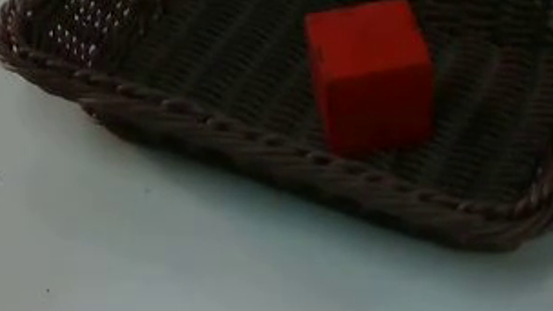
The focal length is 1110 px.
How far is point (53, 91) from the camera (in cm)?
51.6
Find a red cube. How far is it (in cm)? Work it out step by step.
Pixel: (372, 77)
Edge pixels: (359, 4), (387, 150)
Size in the image = √((387 − 359)² + (150 − 4)²) = 149 px
Physical size ≈ 7.0 cm
Distance from the camera = focal length × physical size / size in the image = 1110 × 7.0 / 149 = 52.1 cm
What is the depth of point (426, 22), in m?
0.590
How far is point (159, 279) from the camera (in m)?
0.503
